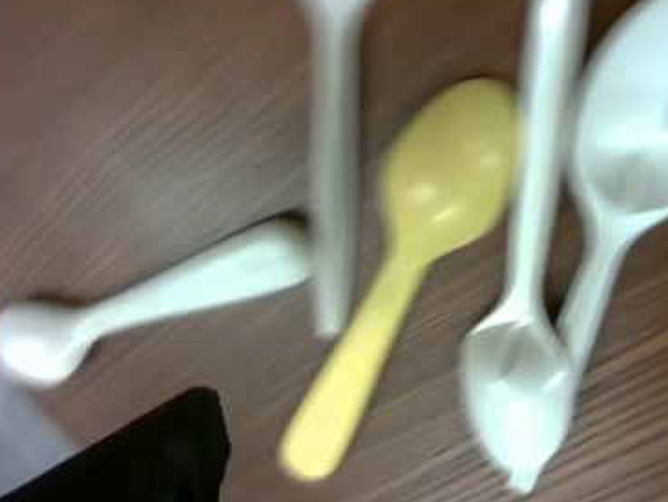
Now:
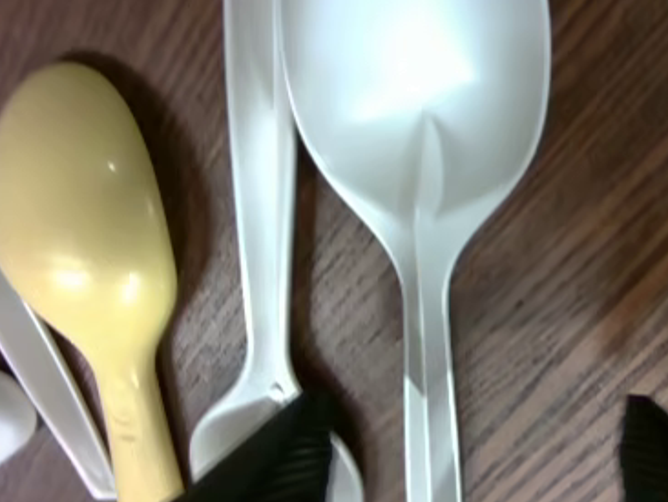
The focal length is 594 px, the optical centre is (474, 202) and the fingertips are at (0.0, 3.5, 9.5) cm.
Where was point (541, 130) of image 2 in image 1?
out of view
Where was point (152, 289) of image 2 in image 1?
[467, 223]
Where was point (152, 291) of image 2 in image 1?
[466, 224]
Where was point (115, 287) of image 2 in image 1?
[443, 209]
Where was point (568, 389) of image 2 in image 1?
out of view
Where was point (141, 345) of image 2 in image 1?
[428, 247]
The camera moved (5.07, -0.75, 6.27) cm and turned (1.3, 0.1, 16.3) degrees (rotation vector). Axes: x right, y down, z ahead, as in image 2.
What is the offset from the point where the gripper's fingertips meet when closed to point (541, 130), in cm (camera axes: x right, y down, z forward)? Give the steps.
Same point in image 1: out of view, so can't triangulate
Depth by eye ≈ 9.2 cm
Right of the camera = (x - centre x) × depth / focal length = (541 - 474) × 9.2 / 594 = 1.0 cm
Down from the camera = (y - centre y) × depth / focal length = (130 - 202) × 9.2 / 594 = -1.1 cm
From the fingertips = (right, down, depth) - fingertips = (1.0, -1.1, 9.2) - (0.0, 3.5, 9.5) = (1.0, -4.6, -0.3) cm
Between the fingers? no
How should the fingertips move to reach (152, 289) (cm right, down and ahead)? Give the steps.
Same point in image 1: (467, 223)
Lens distortion: small
Without the rotation = (467, 223) rotated by (-1.3, -0.1, -16.3) degrees = (474, 238)
Parallax in x = 474 - 152 = 322 px
Pixels from centre = 474 - 474 = 0 px
Depth = (focal length × move right - pixels from centre × move ahead) / parallax = (594 × 5.07 - 0 × 6.27) / 322 = (3011.58 - 0) / 322 = 3011.58 / 322 = 9.4 cm
Right of the camera = (x - centre x) × depth / focal length = (152 - 474) × 9.4 / 594 = -5.1 cm
Down from the camera = (y - centre y) × depth / focal length = (289 - 202) × 9.4 / 594 = 1.4 cm
From the fingertips = (right, down, depth) - fingertips = (-5.1, 1.4, 9.4) - (0.0, 3.5, 9.5) = (-5.1, -2.1, -0.1) cm
Between the fingers? no
